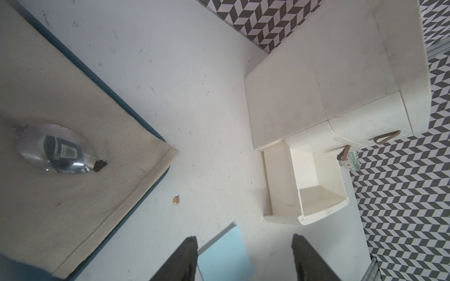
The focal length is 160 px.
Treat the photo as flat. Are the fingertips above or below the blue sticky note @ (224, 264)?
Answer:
above
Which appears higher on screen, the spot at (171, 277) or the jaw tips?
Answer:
the jaw tips
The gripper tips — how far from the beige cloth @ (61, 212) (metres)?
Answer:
0.171 m
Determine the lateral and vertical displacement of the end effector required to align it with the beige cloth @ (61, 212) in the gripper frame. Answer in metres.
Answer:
left by 0.163 m and down by 0.024 m
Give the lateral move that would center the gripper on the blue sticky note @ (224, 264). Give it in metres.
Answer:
left by 0.023 m
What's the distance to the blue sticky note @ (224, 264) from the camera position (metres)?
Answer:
0.239 m
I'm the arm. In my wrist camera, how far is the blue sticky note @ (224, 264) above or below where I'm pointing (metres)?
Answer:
down by 0.163 m
